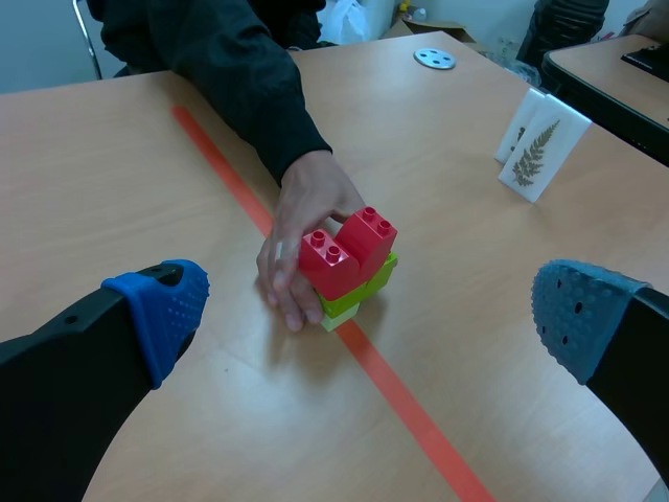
What's the length of the vector from the spot at column 330, row 104 to the spot at column 218, row 112? [m] No need to be exact.
=> 0.17 m
Is the camera more than 0.9 m away from the spot at column 330, row 104? (yes/no)
=> No
How much distance separates the camera from the spot at column 391, row 379? [m] No need to be exact.
=> 0.32 m
